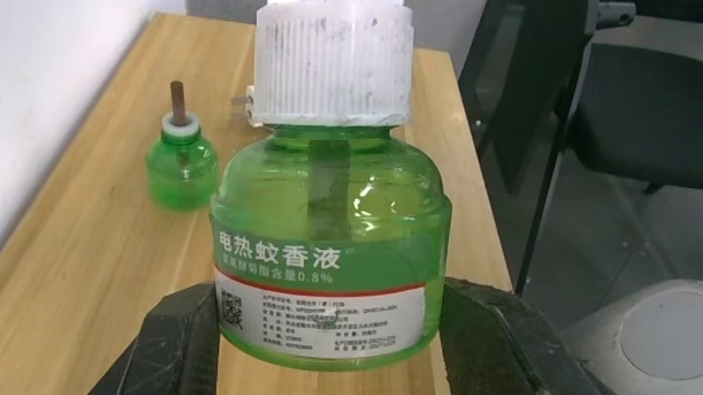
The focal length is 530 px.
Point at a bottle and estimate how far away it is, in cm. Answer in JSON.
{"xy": [332, 210], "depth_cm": 8.1}
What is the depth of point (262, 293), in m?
0.085
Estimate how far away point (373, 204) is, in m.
0.081
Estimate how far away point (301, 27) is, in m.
0.077
